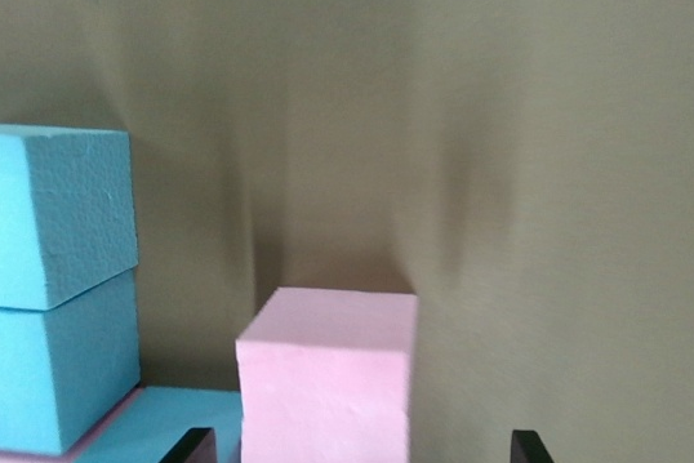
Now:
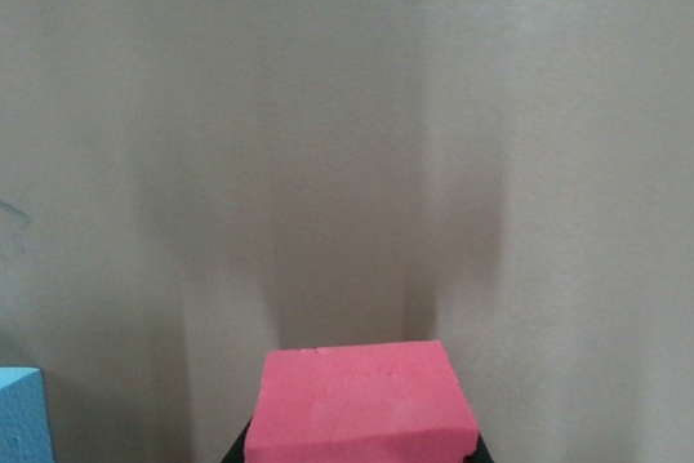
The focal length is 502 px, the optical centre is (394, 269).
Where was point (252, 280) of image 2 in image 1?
[365, 38]
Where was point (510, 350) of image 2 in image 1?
[625, 130]
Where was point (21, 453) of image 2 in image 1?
[111, 212]
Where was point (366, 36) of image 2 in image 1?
out of view
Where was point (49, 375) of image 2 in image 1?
[134, 139]
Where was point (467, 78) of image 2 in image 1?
out of view
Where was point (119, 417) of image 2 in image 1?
[208, 190]
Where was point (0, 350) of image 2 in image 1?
[86, 109]
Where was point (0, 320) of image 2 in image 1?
[88, 74]
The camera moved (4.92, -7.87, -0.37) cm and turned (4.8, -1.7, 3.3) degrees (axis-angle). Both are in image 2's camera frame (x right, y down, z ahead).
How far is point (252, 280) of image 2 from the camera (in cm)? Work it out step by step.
Match in image 1: (365, 38)
Lens distortion: small
With the camera's turn undone = (365, 38) rotated by (-4.8, 1.7, -3.3) degrees = (369, 89)
Shift in y = 89 - 280 = -191 px
Pixels from centre = 89 - 269 = -180 px
Depth = (focal length * move down - pixels from centre * move ahead) / shift = (502 * (-7.87) - (-180) * (-0.37)) / (-191) = (-3950.74 - 66.6) / (-191) = -4017.34 / (-191) = 21.0 cm
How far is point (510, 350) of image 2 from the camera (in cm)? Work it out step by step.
Match in image 1: (625, 130)
Lens distortion: small
With the camera's turn undone = (625, 130) rotated by (-4.8, 1.7, -3.3) degrees = (631, 159)
Shift in y = 159 - 350 = -191 px
Pixels from centre = 159 - 269 = -110 px
Depth = (focal length * move down - pixels from centre * move ahead) / shift = (502 * (-7.87) - (-110) * (-0.37)) / (-191) = (-3950.74 - 40.7) / (-191) = -3991.44 / (-191) = 20.9 cm
